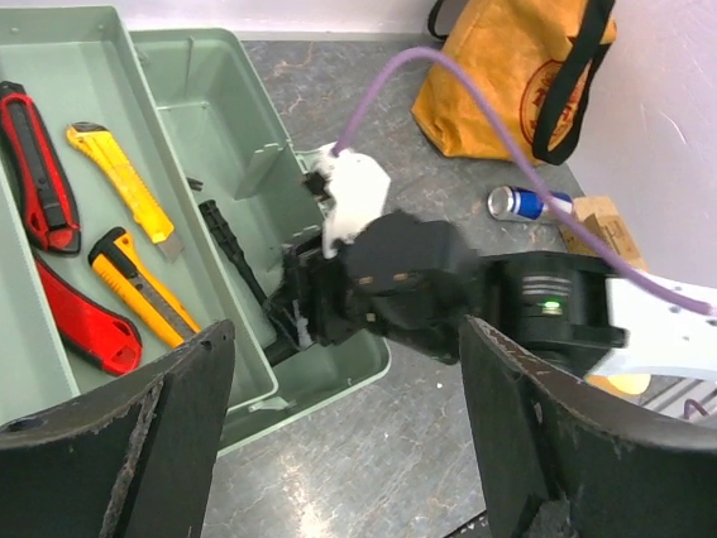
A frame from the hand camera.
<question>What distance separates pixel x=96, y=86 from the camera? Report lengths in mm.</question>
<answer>439</answer>
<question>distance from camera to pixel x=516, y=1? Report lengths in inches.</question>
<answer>25.9</answer>
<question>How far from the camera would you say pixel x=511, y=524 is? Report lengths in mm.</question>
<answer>102</answer>
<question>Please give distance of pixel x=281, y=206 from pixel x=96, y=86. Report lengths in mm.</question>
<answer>219</answer>
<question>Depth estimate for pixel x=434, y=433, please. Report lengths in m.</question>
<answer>0.589</answer>
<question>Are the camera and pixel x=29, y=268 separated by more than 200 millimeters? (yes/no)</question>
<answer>yes</answer>
